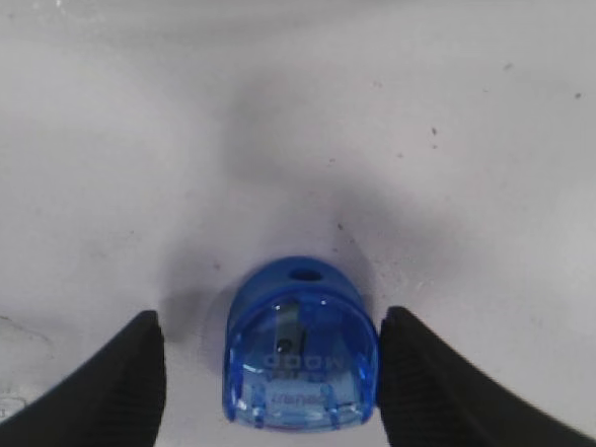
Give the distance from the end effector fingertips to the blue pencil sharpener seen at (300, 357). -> I'd put it at 1.2 centimeters.
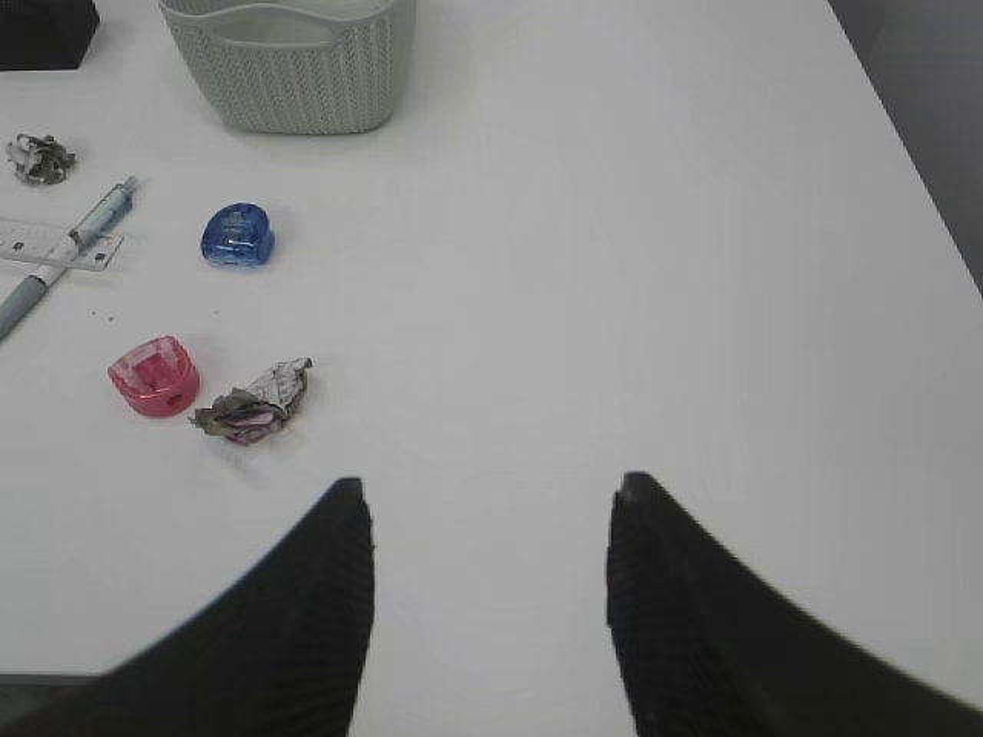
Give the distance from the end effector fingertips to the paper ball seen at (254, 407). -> I'd put it at 27.3 centimeters.
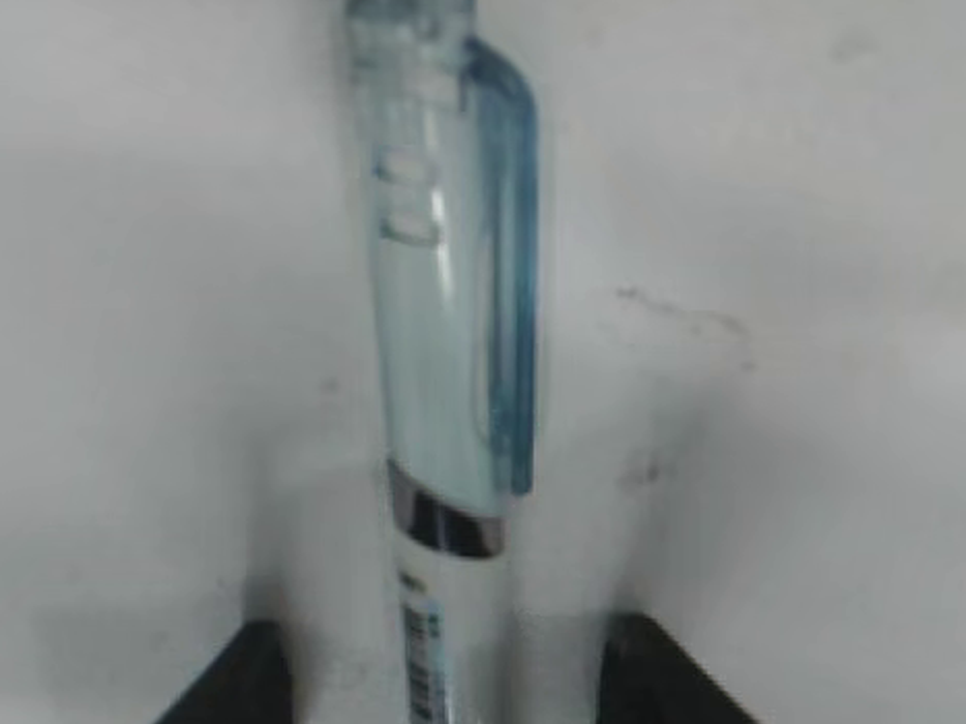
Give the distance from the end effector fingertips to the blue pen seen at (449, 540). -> I'd put it at 2.6 centimeters.
